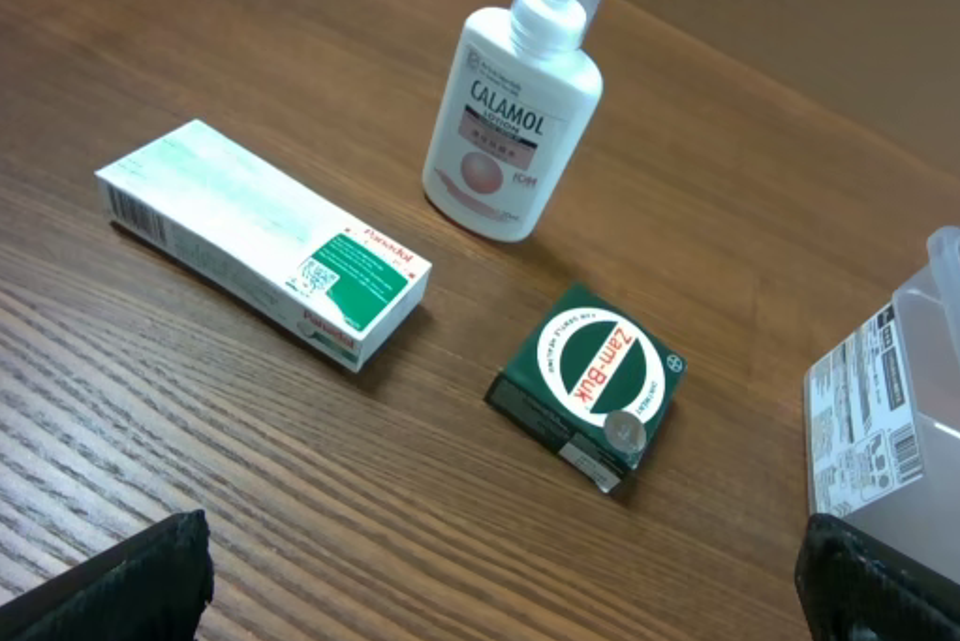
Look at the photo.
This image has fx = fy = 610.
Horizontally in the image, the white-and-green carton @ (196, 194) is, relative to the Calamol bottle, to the left.
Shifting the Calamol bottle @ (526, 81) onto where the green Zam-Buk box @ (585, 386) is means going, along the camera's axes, 0.023 m right, 0.120 m down and 0.001 m forward.
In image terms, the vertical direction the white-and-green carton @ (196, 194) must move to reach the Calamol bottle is up.
